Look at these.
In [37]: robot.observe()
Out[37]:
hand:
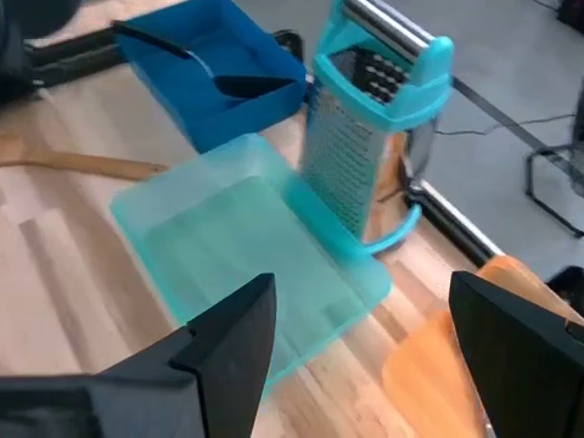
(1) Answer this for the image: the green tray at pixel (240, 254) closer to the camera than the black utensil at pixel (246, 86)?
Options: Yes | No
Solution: Yes
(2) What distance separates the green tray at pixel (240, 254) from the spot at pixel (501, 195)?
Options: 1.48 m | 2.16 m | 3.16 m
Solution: 1.48 m
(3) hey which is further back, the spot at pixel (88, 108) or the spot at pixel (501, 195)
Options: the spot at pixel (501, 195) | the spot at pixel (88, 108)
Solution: the spot at pixel (501, 195)
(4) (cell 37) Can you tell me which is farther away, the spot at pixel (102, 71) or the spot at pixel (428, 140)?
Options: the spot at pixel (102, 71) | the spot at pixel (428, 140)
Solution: the spot at pixel (102, 71)
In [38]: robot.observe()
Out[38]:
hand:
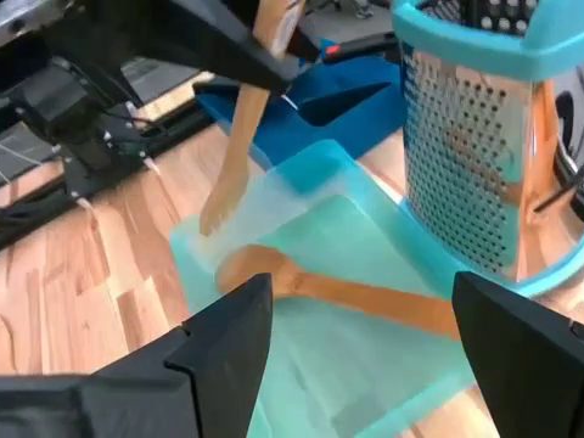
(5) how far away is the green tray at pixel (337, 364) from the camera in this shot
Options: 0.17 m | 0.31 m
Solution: 0.31 m
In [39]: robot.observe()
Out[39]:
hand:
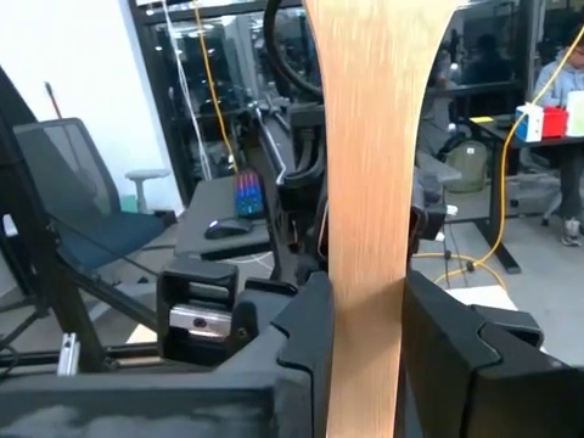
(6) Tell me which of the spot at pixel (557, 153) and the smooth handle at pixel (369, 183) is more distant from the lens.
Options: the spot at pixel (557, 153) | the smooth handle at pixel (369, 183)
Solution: the spot at pixel (557, 153)
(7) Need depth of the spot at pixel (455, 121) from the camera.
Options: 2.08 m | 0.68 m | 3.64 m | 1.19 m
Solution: 3.64 m
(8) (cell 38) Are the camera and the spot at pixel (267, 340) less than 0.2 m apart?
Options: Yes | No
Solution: Yes
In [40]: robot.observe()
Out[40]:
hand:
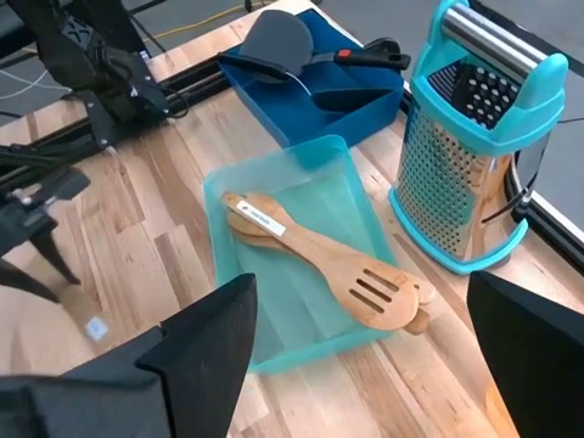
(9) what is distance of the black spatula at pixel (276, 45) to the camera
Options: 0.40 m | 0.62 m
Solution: 0.62 m
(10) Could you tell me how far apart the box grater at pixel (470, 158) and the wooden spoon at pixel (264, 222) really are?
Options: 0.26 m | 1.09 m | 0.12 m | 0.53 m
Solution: 0.26 m
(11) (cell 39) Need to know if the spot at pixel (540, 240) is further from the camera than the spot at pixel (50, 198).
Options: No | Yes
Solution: Yes
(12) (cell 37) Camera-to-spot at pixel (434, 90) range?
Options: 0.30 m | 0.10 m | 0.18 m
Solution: 0.30 m
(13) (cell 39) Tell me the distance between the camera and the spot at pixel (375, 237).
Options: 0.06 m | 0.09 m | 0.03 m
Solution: 0.09 m
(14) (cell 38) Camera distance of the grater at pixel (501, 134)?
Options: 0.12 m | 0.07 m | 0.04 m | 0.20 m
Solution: 0.20 m
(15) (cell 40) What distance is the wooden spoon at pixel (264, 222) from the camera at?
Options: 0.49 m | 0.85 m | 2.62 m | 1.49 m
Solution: 0.49 m
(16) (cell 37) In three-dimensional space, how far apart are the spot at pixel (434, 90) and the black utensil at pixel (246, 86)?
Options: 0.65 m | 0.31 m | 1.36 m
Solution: 0.31 m
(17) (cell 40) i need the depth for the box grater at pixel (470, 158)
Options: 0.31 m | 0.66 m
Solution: 0.31 m
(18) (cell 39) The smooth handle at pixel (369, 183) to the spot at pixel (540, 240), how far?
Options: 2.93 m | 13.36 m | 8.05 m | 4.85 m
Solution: 2.93 m
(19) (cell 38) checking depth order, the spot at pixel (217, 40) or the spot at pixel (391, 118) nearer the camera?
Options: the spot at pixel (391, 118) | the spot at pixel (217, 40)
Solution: the spot at pixel (217, 40)
